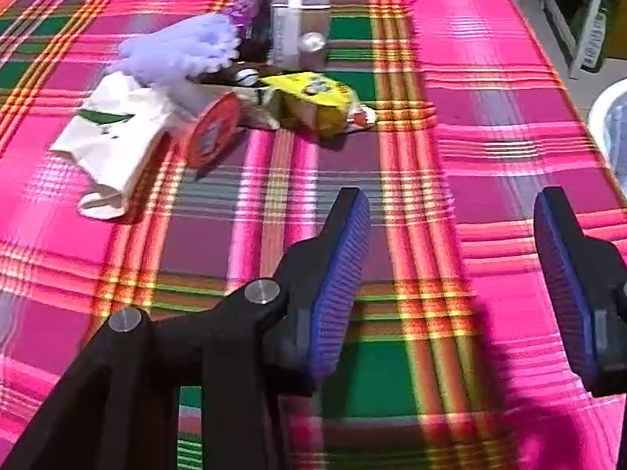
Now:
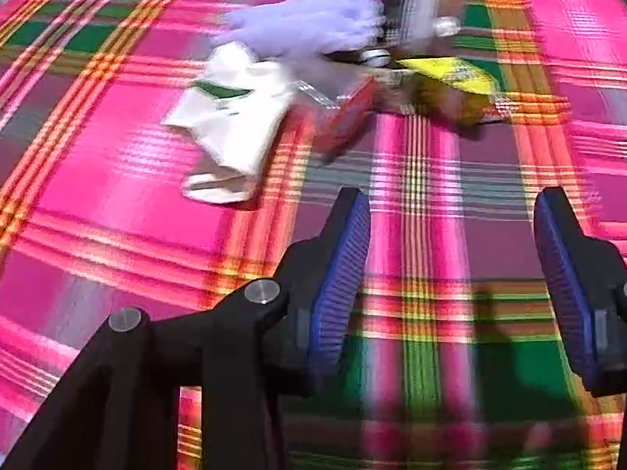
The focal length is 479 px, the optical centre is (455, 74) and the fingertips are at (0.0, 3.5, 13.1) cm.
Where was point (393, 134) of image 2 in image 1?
[262, 148]
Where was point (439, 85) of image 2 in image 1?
[296, 100]
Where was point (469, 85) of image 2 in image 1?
[321, 98]
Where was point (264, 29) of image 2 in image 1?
[139, 58]
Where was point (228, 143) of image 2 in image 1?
[107, 164]
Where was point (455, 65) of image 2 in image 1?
[314, 79]
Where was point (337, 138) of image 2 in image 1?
[203, 155]
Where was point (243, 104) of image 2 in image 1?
[123, 128]
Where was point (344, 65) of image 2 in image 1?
[212, 86]
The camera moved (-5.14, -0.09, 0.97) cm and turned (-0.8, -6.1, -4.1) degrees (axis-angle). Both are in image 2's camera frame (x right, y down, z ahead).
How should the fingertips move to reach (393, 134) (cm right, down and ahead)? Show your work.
Same point in image 1: (262, 148)
Lens distortion: too large to triangulate
Depth ≈ 25.3 cm
Right of the camera = (x − centre x) × depth ÷ focal length = (393 − 455) × 25.3 ÷ 479 = -3.3 cm
Down from the camera = (y − centre y) × depth ÷ focal length = (134 − 74) × 25.3 ÷ 479 = 3.2 cm
Offset = (right, down, depth) − fingertips = (-3.3, 3.2, 25.3) − (0.0, 3.5, 13.1) = (-3.3, -0.3, 12.2) cm
Would closing now pinch that exact spot? no
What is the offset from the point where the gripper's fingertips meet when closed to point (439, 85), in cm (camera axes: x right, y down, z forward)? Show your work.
Same point in image 1: (296, 100)
Lens distortion: too large to triangulate
Depth ≈ 24.7 cm
Right of the camera = (x − centre x) × depth ÷ focal length = (439 − 455) × 24.7 ÷ 479 = -0.8 cm
Down from the camera = (y − centre y) × depth ÷ focal length = (85 − 74) × 24.7 ÷ 479 = 0.6 cm
Offset = (right, down, depth) − fingertips = (-0.8, 0.6, 24.7) − (0.0, 3.5, 13.1) = (-0.8, -2.9, 11.6) cm
Would closing now pinch that exact spot? no
